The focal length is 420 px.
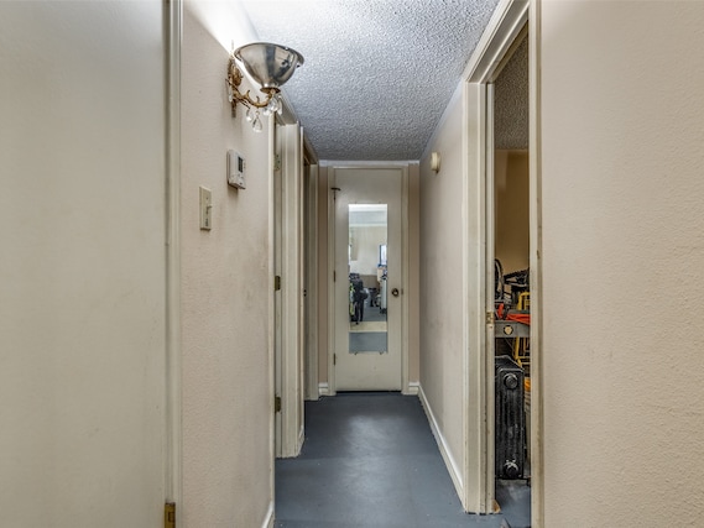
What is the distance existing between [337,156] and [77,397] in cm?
326

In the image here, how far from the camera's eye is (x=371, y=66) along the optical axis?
197 centimetres

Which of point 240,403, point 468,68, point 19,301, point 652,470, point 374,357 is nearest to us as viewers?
point 19,301

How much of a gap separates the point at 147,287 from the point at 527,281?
2.46m

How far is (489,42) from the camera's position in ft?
5.32

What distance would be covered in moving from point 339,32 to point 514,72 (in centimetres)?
98

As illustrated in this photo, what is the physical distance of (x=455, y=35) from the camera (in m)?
1.70

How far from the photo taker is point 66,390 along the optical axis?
0.69 meters

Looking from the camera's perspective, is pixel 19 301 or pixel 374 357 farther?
pixel 374 357

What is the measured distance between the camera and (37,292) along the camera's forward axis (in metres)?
0.63

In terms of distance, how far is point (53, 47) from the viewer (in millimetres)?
664

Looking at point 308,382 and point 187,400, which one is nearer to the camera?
point 187,400

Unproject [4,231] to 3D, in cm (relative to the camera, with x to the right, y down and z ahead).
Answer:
(-46, -4, 58)

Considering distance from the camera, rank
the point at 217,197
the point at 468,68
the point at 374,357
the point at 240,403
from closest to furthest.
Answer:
the point at 217,197 < the point at 240,403 < the point at 468,68 < the point at 374,357

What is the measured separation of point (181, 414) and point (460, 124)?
184cm

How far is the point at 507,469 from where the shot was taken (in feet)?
7.61

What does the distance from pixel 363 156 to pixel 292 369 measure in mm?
1971

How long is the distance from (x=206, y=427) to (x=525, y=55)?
80.0 inches

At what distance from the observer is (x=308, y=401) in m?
3.79

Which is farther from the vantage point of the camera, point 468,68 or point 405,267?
point 405,267

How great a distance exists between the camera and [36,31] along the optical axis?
63cm

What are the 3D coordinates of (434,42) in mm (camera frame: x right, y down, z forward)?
(350, -932, 1759)

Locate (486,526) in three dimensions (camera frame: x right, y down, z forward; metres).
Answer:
(0.65, 1.25, 1.99)
